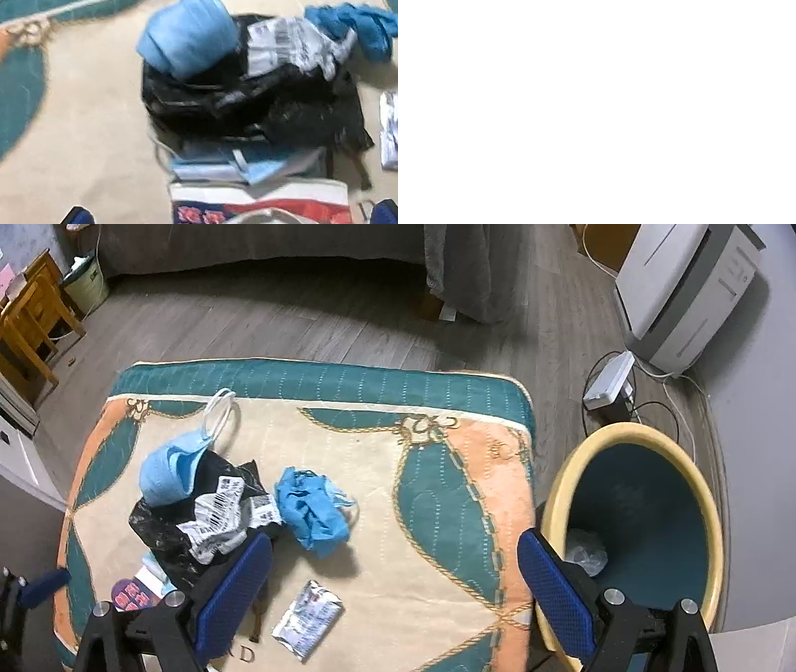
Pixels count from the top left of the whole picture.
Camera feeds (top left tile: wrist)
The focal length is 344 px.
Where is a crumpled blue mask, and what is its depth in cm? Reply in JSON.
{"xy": [186, 36], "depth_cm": 18.5}
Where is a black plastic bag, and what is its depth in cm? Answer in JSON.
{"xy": [255, 100], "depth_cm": 17.5}
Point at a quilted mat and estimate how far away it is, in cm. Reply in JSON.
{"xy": [20, 144], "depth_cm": 20.8}
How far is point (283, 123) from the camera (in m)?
0.176
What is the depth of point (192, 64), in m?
0.189
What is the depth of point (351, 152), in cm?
21.3
